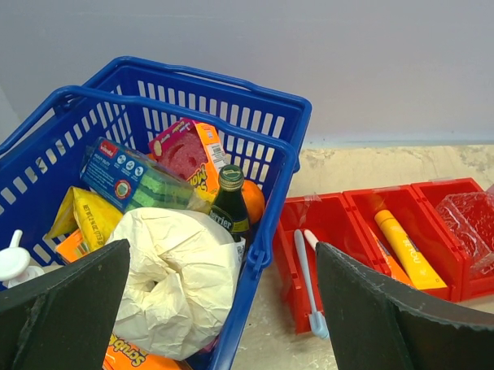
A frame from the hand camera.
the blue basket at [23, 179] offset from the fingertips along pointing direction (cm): 16.2
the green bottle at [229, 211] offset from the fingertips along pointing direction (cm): 15.3
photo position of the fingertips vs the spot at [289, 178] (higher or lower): lower
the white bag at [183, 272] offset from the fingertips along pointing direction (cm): 3.6
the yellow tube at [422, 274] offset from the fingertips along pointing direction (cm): 13.2
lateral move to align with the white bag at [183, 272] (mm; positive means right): -33
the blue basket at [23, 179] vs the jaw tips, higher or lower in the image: higher
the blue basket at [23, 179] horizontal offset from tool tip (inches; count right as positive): -8.8
